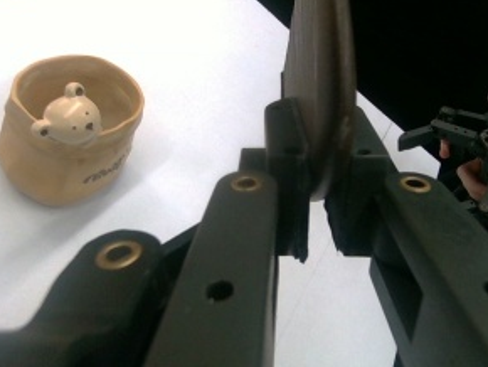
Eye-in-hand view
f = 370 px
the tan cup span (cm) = 10.5
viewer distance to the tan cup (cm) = 23.0
